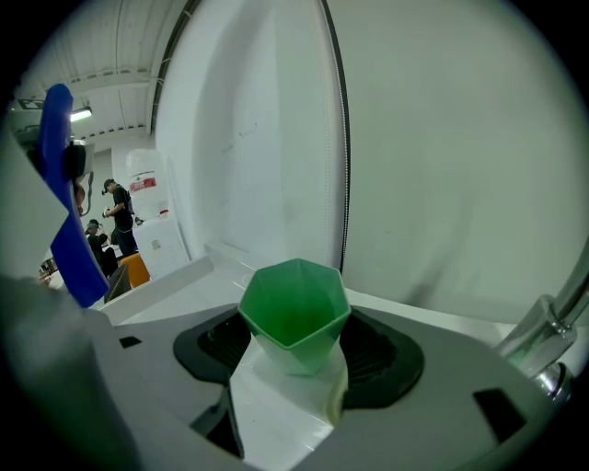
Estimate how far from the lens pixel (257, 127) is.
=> 5.9 inches
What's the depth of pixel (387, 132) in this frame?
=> 6.8 inches
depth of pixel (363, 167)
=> 8.5 inches
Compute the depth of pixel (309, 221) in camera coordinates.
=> 8.2 inches
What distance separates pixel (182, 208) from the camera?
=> 24.2 inches
